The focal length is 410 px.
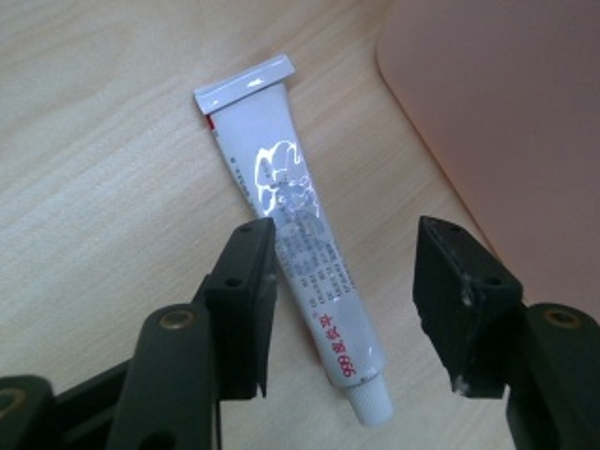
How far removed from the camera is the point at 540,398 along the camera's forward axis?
0.063 meters

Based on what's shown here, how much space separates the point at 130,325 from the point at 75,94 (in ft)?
0.249

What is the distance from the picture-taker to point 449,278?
81 mm

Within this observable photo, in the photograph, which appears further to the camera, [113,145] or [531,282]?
[531,282]

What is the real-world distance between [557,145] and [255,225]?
0.279 ft

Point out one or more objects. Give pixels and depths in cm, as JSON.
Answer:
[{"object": "tube", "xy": [304, 225], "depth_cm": 13.5}, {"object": "box wall", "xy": [567, 141], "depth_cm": 10.6}]

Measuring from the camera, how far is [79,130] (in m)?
0.130

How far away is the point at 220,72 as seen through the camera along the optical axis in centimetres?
14.2

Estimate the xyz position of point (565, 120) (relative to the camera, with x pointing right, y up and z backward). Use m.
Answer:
(0.069, 0.027, -0.103)

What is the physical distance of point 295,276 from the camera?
0.135 m

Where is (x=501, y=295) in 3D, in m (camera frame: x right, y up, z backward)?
(0.036, -0.012, -0.071)

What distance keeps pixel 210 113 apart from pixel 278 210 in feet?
0.128

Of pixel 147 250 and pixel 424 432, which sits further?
pixel 424 432

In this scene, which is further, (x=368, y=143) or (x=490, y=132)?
(x=368, y=143)

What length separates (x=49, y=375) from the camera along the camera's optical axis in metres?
0.127

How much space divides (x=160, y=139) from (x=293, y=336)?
8.3 cm

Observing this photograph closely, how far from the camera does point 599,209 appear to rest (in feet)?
0.367

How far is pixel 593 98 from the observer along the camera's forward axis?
93mm
